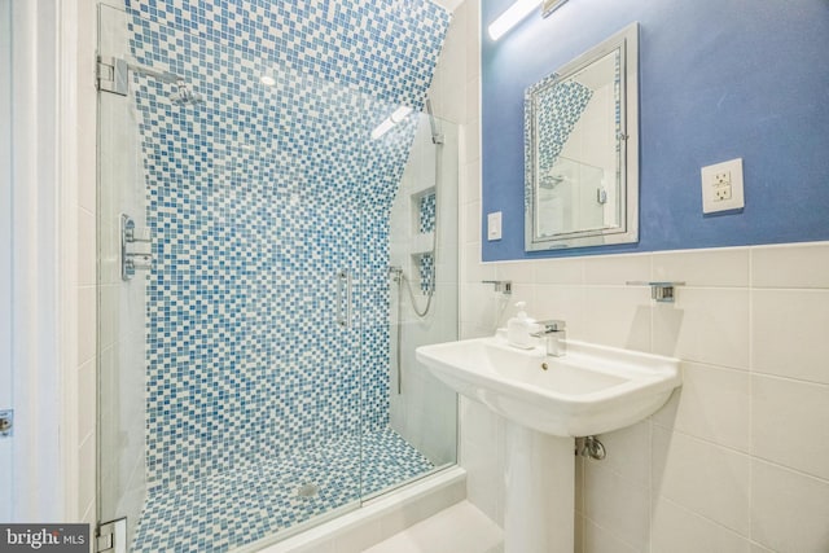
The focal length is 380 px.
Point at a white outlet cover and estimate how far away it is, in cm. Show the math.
Position in the image: (711, 187)
Opposite edges: (713, 213), (731, 159)
Size in pixels = sqrt((731 - 713)^2 + (213 - 159)^2) = 57 px
Real size: about 12.4 cm
Distance from the camera = focal length * real size / size in pixels = 380 * 12.4 / 57 = 82.7 cm
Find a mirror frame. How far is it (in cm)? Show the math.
Position in the image: (623, 141)
Opposite edges: (571, 245), (613, 35)
Size in pixels = sqrt((613 - 571)^2 + (245 - 35)^2) = 214 px
Real size: about 56.4 cm
Distance from the camera = focal length * real size / size in pixels = 380 * 56.4 / 214 = 100.1 cm
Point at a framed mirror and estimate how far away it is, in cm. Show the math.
Position in the image: (584, 150)
Opposite edges: (566, 246), (602, 42)
Size in pixels = sqrt((602 - 566)^2 + (246 - 42)^2) = 207 px
Real size: about 60.8 cm
Distance from the camera = focal length * real size / size in pixels = 380 * 60.8 / 207 = 111.6 cm
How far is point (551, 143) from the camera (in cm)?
121.4
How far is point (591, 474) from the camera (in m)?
1.089
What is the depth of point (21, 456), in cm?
77.9
